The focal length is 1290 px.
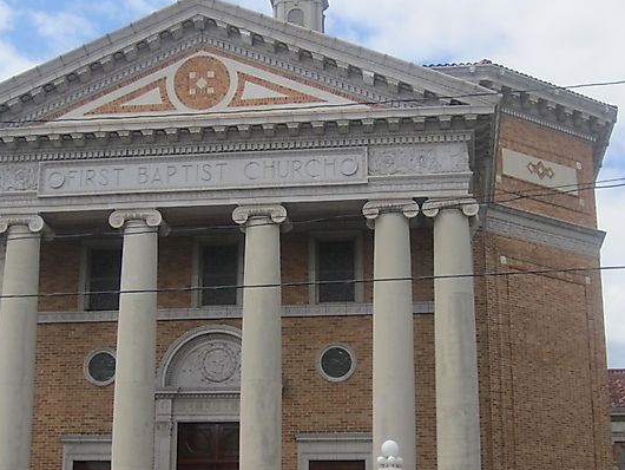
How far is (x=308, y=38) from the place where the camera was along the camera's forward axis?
28683 millimetres

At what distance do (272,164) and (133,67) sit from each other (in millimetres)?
4133

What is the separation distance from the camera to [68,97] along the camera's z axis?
2964 centimetres

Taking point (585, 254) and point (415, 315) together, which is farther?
point (585, 254)

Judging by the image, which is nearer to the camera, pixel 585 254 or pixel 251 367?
pixel 251 367

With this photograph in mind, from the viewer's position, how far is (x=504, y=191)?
3460cm

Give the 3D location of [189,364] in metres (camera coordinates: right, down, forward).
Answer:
(-3.01, 3.16, 31.36)

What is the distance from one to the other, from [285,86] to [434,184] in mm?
4062

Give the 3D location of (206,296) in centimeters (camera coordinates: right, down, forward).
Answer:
(-261, 153, 3177)

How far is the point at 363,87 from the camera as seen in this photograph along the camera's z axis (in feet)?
93.5

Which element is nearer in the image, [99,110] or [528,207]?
[99,110]

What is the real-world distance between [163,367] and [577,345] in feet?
37.7

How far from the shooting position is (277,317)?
27.6m

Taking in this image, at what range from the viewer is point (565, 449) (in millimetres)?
33643

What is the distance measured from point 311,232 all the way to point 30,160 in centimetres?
692

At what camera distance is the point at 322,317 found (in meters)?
30.9

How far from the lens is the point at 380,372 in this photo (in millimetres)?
26833

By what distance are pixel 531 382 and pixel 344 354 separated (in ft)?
18.8

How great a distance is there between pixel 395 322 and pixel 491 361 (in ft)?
20.4

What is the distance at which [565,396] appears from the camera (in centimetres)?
3427

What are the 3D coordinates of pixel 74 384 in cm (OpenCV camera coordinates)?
(-586, 368, 3153)
